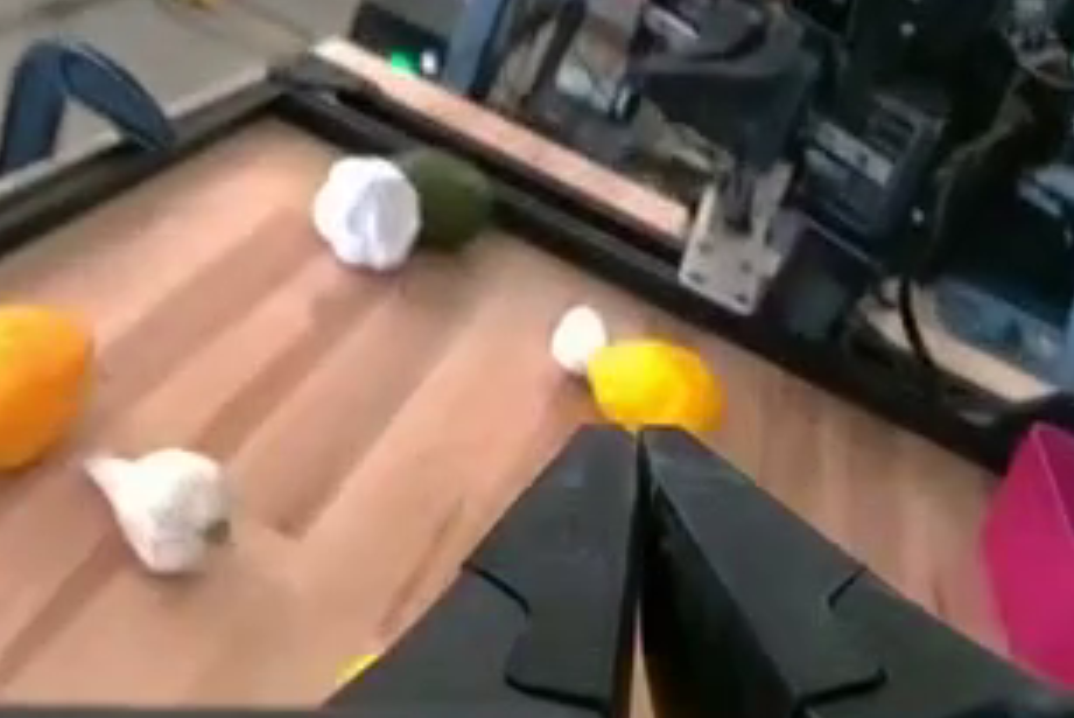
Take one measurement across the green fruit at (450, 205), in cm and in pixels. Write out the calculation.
Physical span ≈ 5.4 cm
Endpoints: (437, 152), (461, 244)
Apparent span = √((461 - 437)² + (244 - 152)²) = 95 px
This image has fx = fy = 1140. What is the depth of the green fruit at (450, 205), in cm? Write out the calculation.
Distance = focal length · physical span / apparent span = 1140 · 5.4 / 95 = 64.8 cm
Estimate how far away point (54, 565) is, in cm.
37.6
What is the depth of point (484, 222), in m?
0.667
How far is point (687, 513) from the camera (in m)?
0.084
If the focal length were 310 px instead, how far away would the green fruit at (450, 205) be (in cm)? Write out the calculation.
Distance = focal length · physical span / apparent span = 310 · 5.4 / 95 = 17.6 cm
